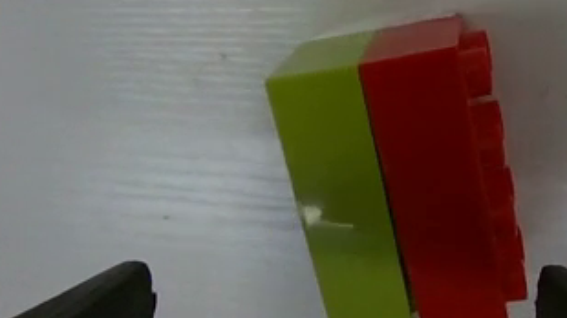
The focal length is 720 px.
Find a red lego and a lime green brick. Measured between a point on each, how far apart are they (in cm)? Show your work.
Red lego: at (436, 119), depth ≈ 13.6 cm
Lime green brick: at (313, 88), depth ≈ 13.7 cm
Offset across the image ≈ 2.4 cm
Depth offset = 13.7 - 13.6 = 0.1 cm
Straight-line distance = √(offset across the image² + depth offset²) = √(2.4² + 0.1²) = 2.4 cm
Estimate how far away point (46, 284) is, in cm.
20.8
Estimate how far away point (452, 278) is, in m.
0.150
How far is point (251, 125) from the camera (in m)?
0.176
